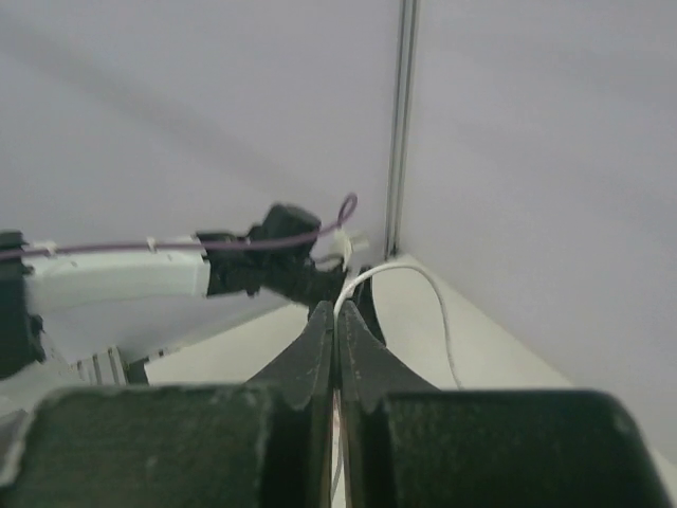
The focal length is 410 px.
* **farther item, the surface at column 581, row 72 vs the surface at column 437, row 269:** The surface at column 437, row 269.
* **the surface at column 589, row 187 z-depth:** 65cm.
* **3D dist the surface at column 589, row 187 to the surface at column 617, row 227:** 7cm.
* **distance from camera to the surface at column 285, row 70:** 75cm.
